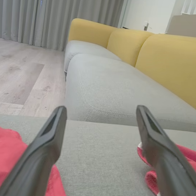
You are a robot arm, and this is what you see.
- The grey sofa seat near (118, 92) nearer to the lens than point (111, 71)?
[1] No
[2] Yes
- 2
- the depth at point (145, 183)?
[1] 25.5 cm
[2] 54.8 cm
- 1
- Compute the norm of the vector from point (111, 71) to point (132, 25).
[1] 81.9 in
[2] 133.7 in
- 1
